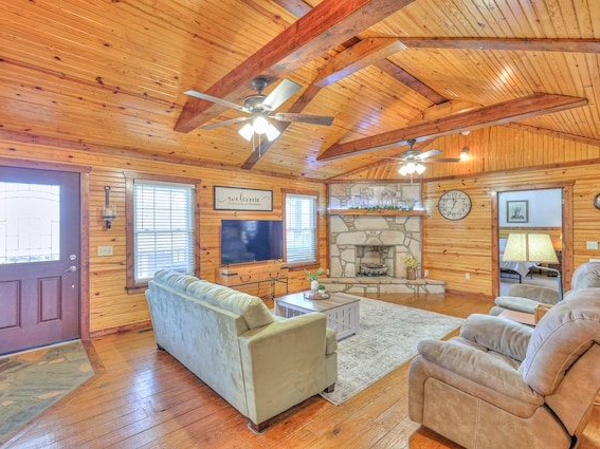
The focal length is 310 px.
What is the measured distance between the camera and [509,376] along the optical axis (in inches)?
69.5

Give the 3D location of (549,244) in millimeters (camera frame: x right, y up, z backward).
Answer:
(2309, -185, -2903)

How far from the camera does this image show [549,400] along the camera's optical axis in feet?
5.42

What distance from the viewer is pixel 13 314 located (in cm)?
340

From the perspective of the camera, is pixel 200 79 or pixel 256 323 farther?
pixel 200 79

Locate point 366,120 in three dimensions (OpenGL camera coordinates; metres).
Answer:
(1.12, 1.75, -5.19)

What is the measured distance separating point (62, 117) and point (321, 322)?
3645 millimetres

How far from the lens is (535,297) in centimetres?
378

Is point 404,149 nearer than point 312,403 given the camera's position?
No

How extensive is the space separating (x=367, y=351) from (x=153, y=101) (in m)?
3.82

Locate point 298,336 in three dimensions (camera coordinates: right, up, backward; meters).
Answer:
(-0.01, -0.84, -2.30)

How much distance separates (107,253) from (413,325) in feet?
14.3

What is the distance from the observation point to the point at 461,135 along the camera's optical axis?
622cm

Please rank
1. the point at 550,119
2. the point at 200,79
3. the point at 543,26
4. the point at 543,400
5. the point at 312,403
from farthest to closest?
1. the point at 550,119
2. the point at 200,79
3. the point at 312,403
4. the point at 543,26
5. the point at 543,400

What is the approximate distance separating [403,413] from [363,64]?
314 centimetres

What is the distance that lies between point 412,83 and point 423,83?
0.16 metres

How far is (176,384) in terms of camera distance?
2804 mm

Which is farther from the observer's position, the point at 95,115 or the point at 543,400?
the point at 95,115

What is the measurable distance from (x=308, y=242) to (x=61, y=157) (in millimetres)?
4493

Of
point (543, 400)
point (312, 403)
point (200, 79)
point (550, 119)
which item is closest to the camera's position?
point (543, 400)

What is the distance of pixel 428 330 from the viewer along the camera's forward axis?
4241mm

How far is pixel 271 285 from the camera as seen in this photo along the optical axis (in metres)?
5.88

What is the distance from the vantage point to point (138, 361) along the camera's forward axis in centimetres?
325
